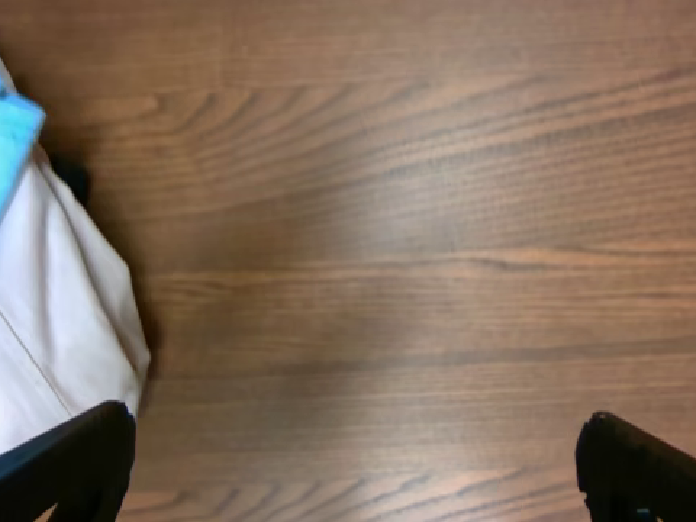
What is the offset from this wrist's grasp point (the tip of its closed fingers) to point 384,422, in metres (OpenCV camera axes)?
(0.026, 0.084, 0.247)

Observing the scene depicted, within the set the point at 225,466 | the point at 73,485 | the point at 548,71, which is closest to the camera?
the point at 73,485

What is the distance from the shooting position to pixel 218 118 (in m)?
0.32

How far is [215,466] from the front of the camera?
1.133 ft

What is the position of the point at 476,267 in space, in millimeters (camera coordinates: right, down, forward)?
(91, 5, 332)

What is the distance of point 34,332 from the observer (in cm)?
24.8

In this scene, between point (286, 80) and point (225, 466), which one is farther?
point (225, 466)

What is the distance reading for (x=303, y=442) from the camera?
344 millimetres

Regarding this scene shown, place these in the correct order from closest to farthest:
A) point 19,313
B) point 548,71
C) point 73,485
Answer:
point 73,485 < point 19,313 < point 548,71

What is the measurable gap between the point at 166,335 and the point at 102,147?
138 millimetres

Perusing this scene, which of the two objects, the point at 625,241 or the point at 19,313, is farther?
the point at 625,241

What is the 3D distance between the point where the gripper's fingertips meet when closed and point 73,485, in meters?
0.05

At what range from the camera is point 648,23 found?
317 millimetres

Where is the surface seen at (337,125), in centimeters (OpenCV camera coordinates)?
(-0.7, -9.3, 32.4)

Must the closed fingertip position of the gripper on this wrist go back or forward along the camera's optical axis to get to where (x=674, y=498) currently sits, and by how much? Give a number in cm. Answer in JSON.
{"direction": "back", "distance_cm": 2.9}

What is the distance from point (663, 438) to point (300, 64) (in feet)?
1.24

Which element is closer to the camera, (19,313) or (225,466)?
(19,313)

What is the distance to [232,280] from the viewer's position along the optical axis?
0.33 meters

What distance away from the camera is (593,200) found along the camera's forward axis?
12.91 inches

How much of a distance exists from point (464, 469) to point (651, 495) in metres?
0.30

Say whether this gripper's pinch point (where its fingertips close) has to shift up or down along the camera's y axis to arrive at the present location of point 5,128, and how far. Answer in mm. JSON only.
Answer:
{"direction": "up", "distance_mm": 97}

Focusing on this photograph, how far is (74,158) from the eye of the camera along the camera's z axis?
1.072 ft

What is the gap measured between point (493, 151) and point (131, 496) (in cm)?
36.2

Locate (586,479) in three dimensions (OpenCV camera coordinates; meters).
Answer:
(0.047, 0.043, 0.091)

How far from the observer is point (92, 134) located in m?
0.33

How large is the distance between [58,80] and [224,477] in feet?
0.99

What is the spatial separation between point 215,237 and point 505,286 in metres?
0.21
